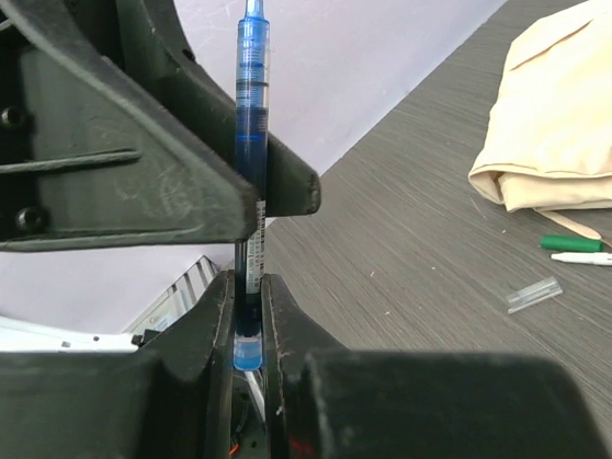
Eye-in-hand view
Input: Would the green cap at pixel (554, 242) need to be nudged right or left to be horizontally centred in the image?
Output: Left.
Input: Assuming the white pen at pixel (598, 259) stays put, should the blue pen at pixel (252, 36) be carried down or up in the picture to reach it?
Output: Down.
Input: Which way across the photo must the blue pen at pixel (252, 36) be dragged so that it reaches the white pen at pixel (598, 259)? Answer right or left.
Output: Right.
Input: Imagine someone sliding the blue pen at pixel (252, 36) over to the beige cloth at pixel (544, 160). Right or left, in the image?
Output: Right.
